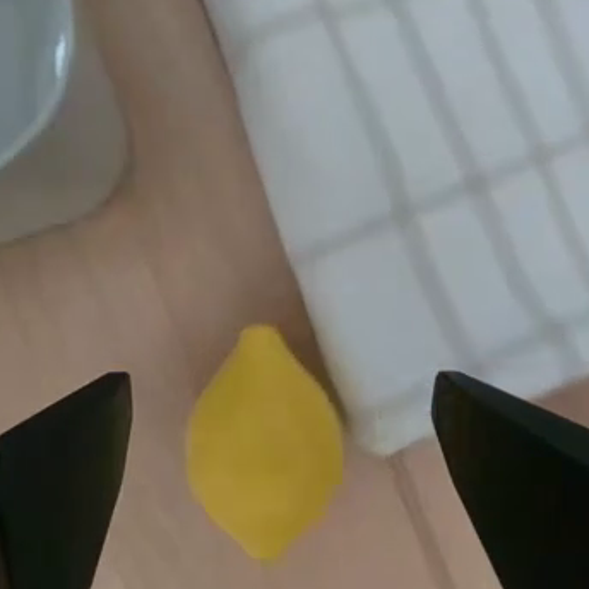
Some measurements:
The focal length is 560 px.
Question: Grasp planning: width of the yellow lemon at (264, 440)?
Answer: 4.6 cm

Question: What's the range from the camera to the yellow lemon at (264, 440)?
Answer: 14.4 cm

